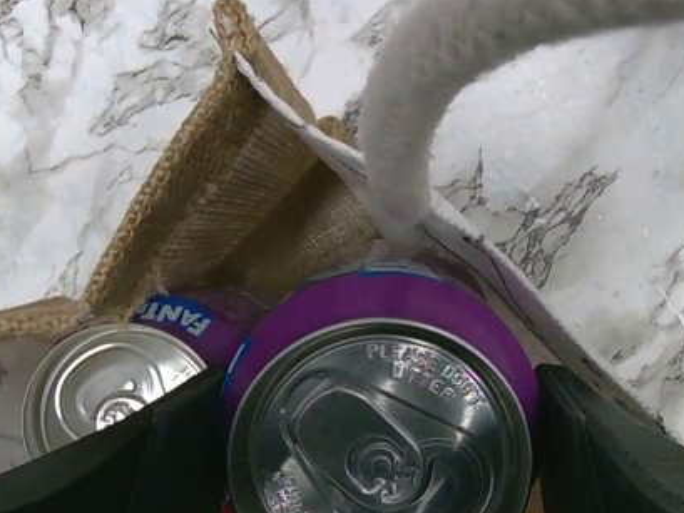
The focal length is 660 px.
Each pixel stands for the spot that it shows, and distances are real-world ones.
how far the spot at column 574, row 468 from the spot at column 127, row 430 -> 2.8 inches
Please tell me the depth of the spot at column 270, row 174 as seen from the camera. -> 7.9 inches
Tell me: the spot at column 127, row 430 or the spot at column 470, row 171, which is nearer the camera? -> the spot at column 127, row 430
